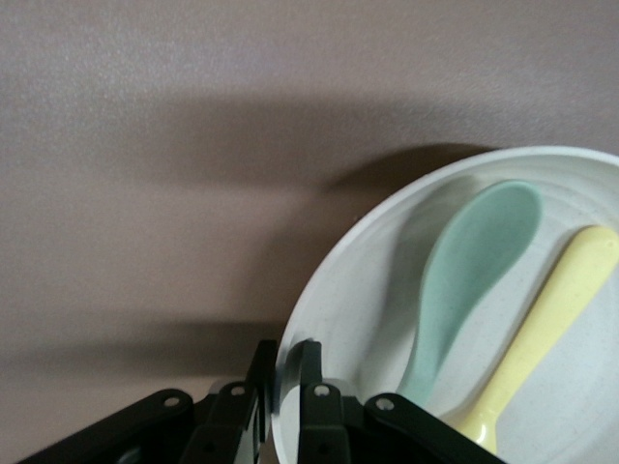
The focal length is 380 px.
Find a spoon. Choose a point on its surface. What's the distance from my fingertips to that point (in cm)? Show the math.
Where the fingertips would meet: at (288, 377), depth ≈ 16.4 cm
Spoon: at (488, 234), depth ≈ 14.1 cm
Forward = object depth − fingertip depth = 14.1 − 16.4 = -2.3 cm
Right of the fingertips ≈ 7.7 cm
Down from the fingertips ≈ -6.3 cm
Total distance = √(forward² + right² + down²) = √((-2.3)² + 7.7² + (-6.3)²) = 10.2 cm
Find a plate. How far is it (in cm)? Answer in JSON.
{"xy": [358, 308], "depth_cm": 15.5}
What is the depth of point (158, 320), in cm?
15.2
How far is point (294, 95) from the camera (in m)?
0.134
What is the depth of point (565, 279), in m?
0.160
